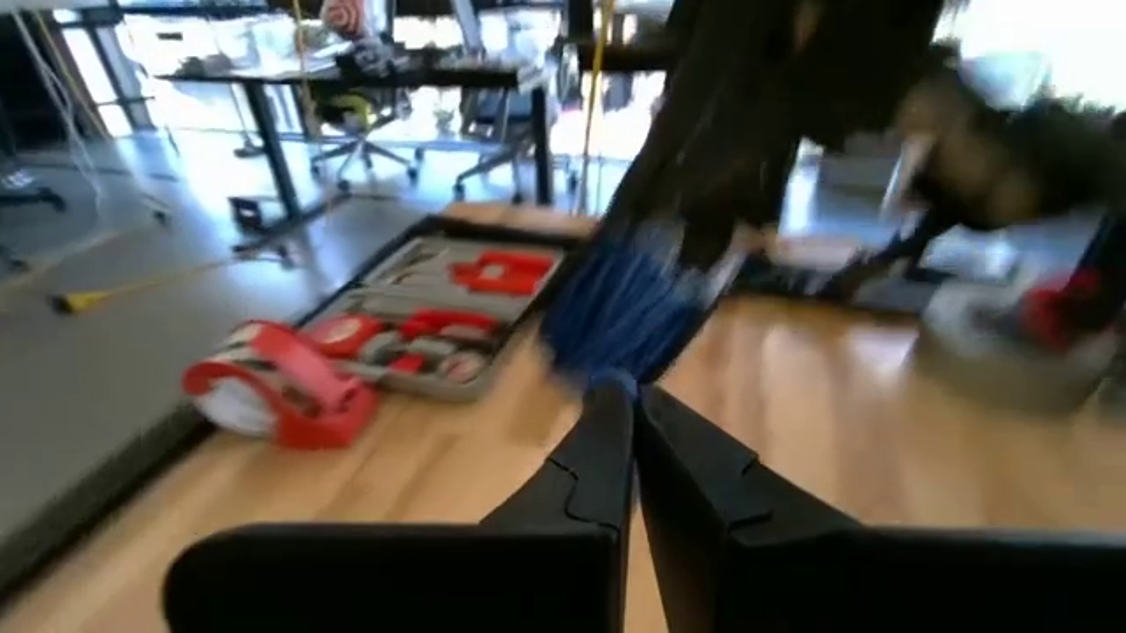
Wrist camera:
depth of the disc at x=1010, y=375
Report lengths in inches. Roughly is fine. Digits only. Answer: 18
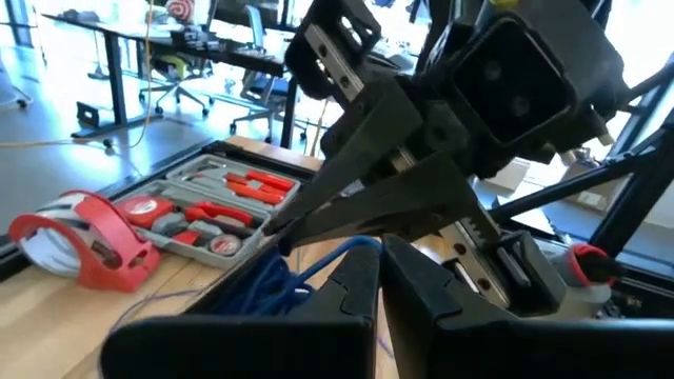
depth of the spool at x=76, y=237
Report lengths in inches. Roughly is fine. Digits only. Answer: 14
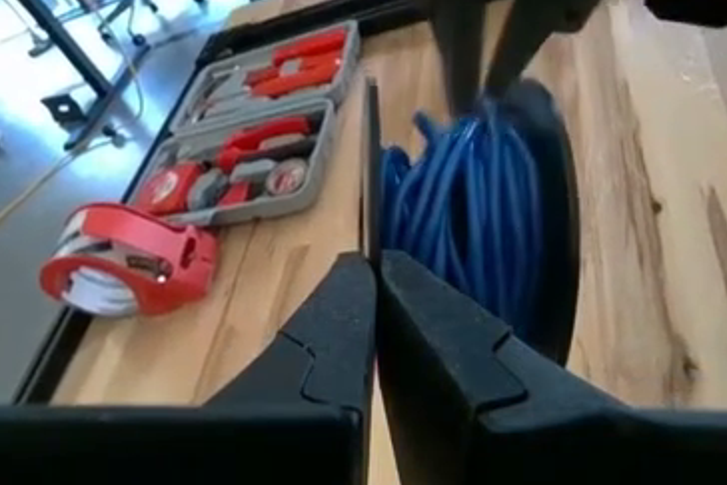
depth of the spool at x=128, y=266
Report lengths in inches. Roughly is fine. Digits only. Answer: 19
